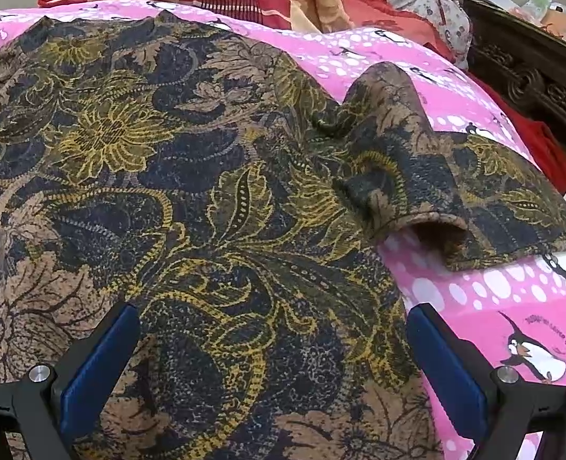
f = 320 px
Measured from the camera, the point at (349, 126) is twenty-four centimetres away.
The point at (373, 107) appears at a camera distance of twenty-one centimetres.
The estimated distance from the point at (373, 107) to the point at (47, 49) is thirty-one centimetres.
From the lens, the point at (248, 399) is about ten centimetres away.
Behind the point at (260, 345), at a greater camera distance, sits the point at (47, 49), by nine centimetres.
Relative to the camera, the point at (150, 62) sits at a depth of twenty-three centimetres.
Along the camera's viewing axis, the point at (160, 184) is seventeen centimetres out.
